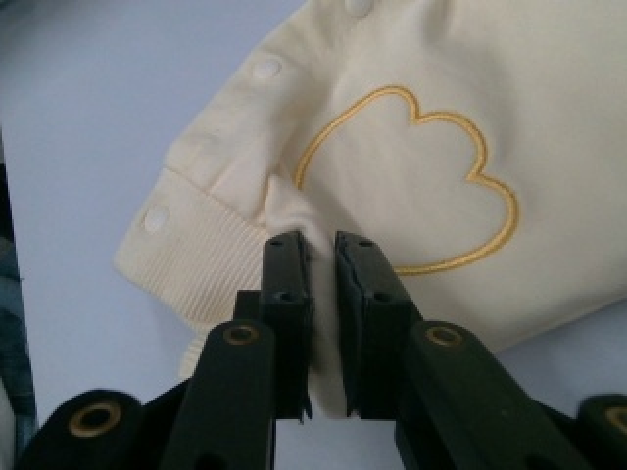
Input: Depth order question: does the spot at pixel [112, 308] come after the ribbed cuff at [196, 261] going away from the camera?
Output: yes
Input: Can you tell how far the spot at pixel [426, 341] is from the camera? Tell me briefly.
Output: In this image, the depth of the spot at pixel [426, 341] is roughly 2.6 inches.
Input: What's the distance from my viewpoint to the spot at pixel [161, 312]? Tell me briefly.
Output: The spot at pixel [161, 312] is at a depth of 6.0 inches.
